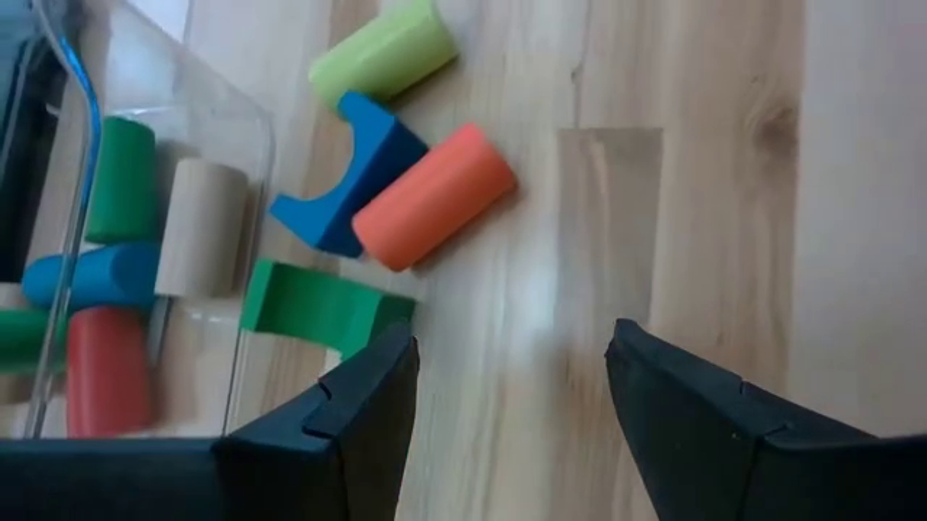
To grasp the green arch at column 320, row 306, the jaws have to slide left.
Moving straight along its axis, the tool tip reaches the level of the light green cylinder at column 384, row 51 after 11 cm.
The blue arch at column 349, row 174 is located 11 cm from the end effector's fingertips.
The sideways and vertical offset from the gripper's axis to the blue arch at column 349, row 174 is 6 cm to the left and 3 cm up.
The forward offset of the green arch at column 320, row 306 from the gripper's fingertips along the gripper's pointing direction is 8 cm.
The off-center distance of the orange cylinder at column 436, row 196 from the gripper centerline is 2 cm to the left.
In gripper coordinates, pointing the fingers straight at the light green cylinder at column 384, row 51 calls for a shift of 4 cm to the left and 7 cm up.
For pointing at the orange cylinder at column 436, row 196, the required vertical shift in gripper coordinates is up.
